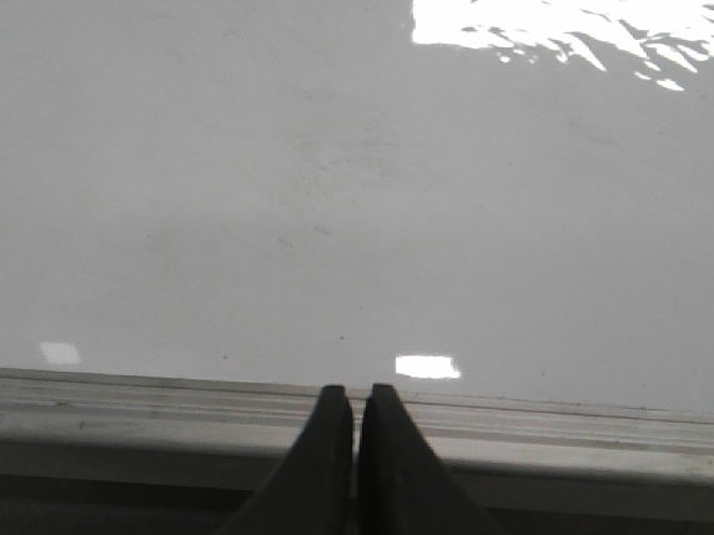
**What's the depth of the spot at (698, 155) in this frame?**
Approximately 0.197m.

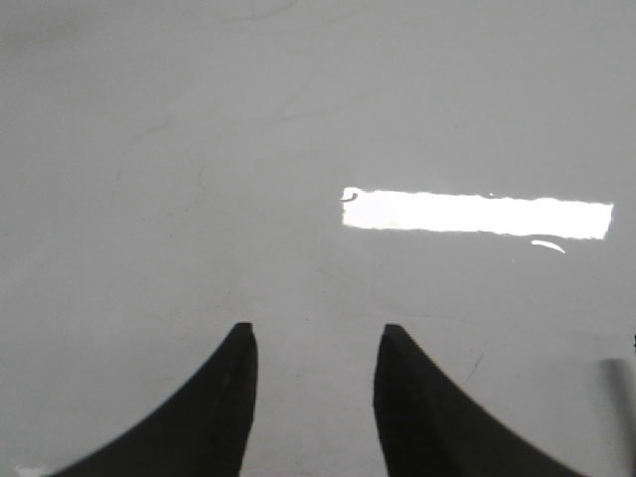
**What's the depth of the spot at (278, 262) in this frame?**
Approximately 0.281m.

